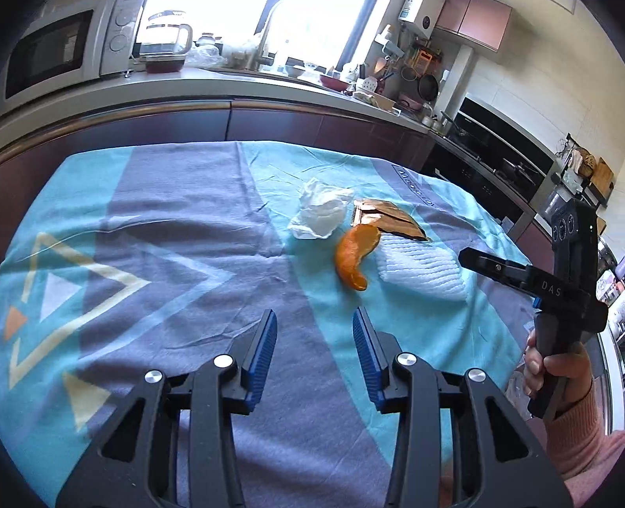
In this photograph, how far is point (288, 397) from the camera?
0.124 meters

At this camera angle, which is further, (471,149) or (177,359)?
(471,149)

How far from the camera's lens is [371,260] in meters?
0.241

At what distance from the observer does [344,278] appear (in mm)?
196

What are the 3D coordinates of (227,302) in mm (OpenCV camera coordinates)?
(-59, 33, 157)

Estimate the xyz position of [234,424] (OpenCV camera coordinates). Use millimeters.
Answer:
(-42, 92, 102)

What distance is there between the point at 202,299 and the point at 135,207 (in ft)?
0.405

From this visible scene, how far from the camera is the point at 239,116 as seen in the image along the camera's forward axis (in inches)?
20.46

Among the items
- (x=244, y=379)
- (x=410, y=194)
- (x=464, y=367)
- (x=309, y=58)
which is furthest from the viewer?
(x=309, y=58)

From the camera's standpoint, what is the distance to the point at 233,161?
0.299 metres

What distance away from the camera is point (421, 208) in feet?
1.242

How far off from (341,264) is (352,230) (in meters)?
0.038

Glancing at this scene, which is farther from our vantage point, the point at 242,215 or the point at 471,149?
the point at 471,149

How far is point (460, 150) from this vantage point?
1.246 m

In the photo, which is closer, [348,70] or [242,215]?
[242,215]

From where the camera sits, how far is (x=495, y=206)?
1.218 meters

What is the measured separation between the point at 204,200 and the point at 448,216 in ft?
1.329

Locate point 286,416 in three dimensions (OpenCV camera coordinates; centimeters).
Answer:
(-1.5, 9.2, 11.5)

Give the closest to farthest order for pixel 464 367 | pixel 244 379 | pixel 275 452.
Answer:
pixel 244 379
pixel 275 452
pixel 464 367

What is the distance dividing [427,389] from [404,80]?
7.317 ft

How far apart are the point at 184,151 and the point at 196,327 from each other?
0.257 m

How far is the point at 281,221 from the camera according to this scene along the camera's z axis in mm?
241

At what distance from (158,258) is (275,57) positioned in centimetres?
121.8
